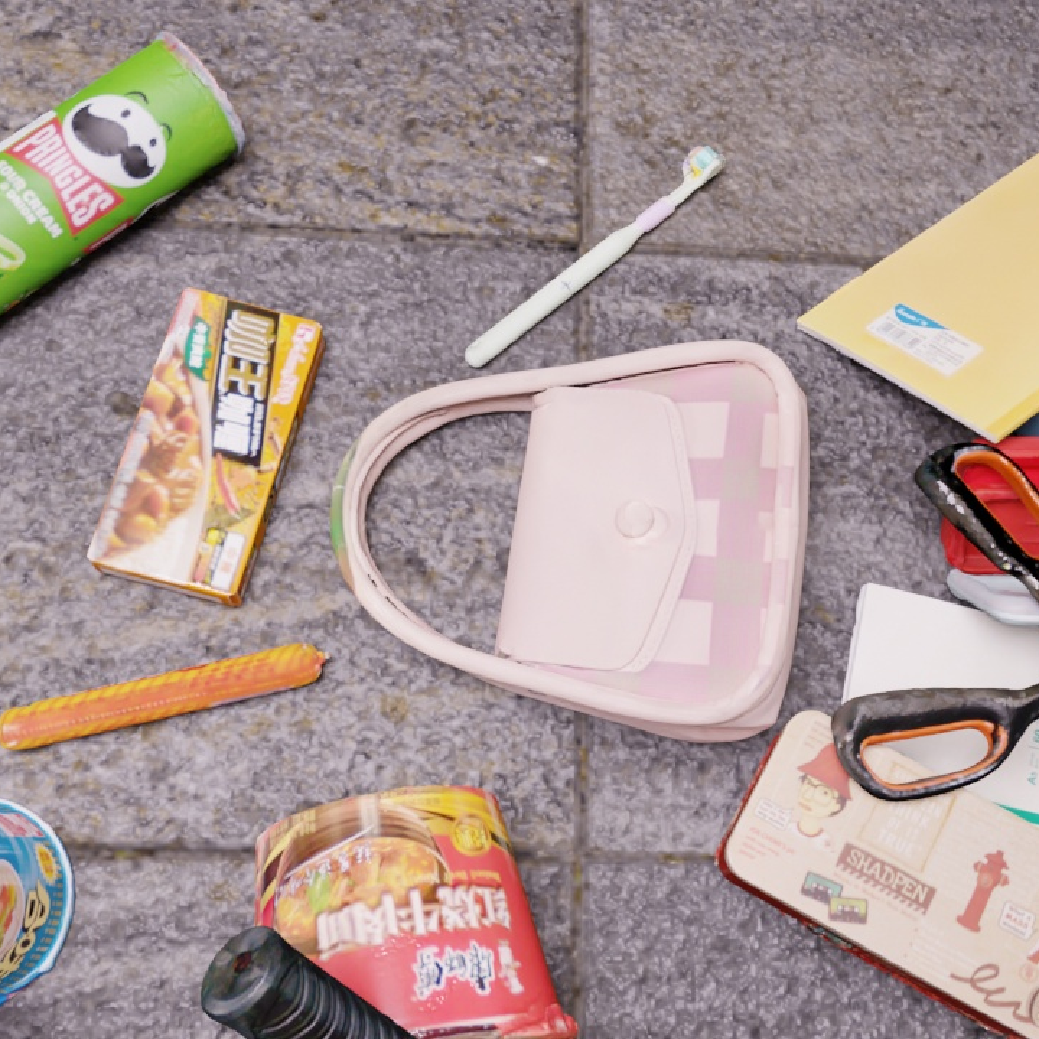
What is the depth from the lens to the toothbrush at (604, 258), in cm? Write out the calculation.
Opposite edges: (471, 365), (717, 150)
Physical size across the view ~ 18.1 cm
Size in the image = sqrt((717 - 471)**2 + (365 - 150)**2) = 327 px
Focal length ~ 1320 px
Depth = focal length * physical size / size in the image = 1320 * 18.1 / 327 = 73.1 cm
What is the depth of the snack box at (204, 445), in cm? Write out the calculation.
Opposite edges: (254, 304), (160, 585)
Physical size across the view ~ 15.1 cm
Size in the image = sqrt((254 - 160)**2 + (585 - 304)**2) = 296 px
Depth = focal length * physical size / size in the image = 1320 * 15.1 / 296 = 67.3 cm
